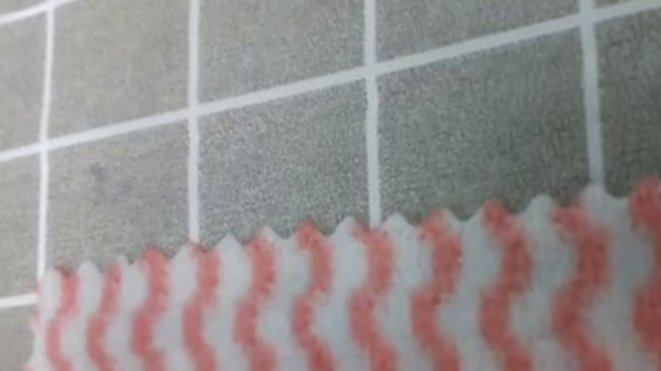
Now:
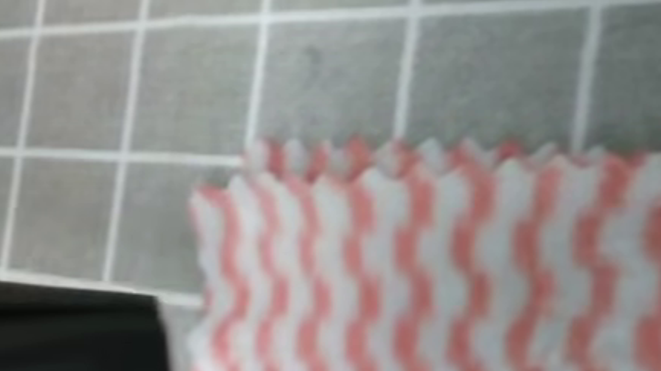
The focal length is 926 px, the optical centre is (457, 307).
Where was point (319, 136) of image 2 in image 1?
[113, 254]
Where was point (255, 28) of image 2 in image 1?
[35, 158]
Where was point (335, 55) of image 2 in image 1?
[119, 170]
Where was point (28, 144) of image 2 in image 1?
out of view
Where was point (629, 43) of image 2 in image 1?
[409, 105]
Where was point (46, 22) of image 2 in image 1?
out of view
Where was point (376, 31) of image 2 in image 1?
[158, 138]
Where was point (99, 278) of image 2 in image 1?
out of view
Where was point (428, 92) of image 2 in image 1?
[218, 190]
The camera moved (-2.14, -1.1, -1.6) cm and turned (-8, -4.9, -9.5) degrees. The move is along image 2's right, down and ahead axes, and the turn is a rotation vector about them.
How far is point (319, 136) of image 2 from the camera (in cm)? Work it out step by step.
In image 1: (113, 254)
Lens distortion: small
Without the rotation = (113, 254) rotated by (8, 4.9, 9.5) degrees = (218, 76)
Disparity in x = 218 − 319 = -101 px
Pixels from centre = 218 − 457 = -239 px
Depth = (focal length × move right − pixels from centre × move ahead) / disparity = (926 × (-2.14) − (-239) × (-1.6)) / (-101) = (-1981.64 − 382.4) / (-101) = -2364.04 / (-101) = 23.4 cm
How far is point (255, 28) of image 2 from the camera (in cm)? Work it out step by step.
In image 1: (35, 158)
Lens distortion: small
Without the rotation = (35, 158) rotated by (8, 4.9, 9.5) degrees = (154, -33)
Disparity in x = 154 − 255 = -101 px
Pixels from centre = 154 − 457 = -303 px
Depth = (focal length × move right − pixels from centre × move ahead) / disparity = (926 × (-2.14) − (-303) × (-1.6)) / (-101) = (-1981.64 − 484.8) / (-101) = -2466.44 / (-101) = 24.4 cm
